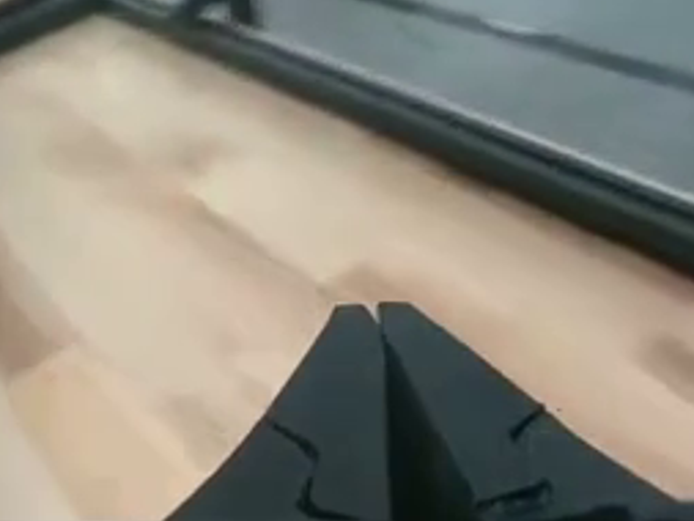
Report the point-to-point distance between the frame rail at <632, 209> and the spot at <256, 9>. About 0.376 meters.
How far off is the frame rail at <632, 209> from whoever took this picture? Looks like 0.366 meters.
Would the spot at <4, 146> be farther from the viewpoint than the spot at <410, 278>? yes
